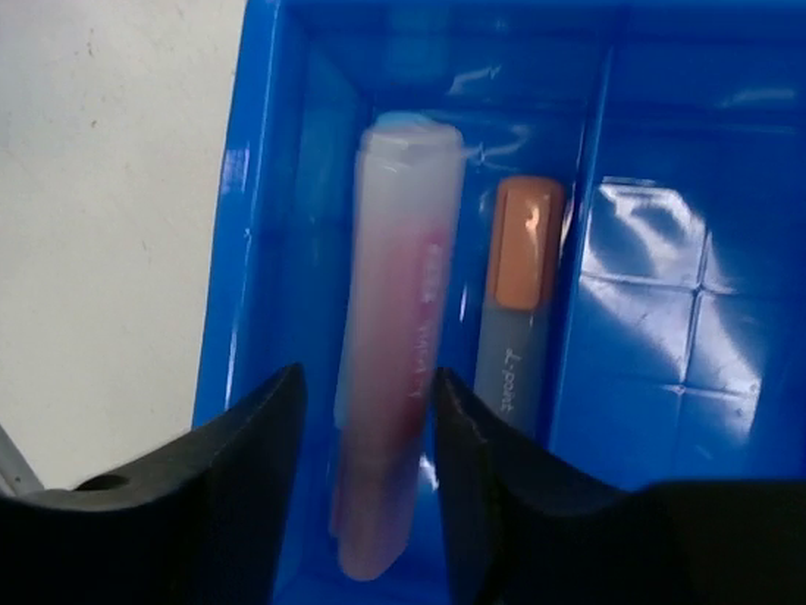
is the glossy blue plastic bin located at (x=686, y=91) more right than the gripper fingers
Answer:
yes
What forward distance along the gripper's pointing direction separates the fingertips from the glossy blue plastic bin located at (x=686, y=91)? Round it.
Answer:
0.07 meters
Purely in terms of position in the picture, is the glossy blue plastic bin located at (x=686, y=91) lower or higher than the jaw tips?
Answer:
higher
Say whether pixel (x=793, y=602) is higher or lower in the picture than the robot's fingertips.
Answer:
lower
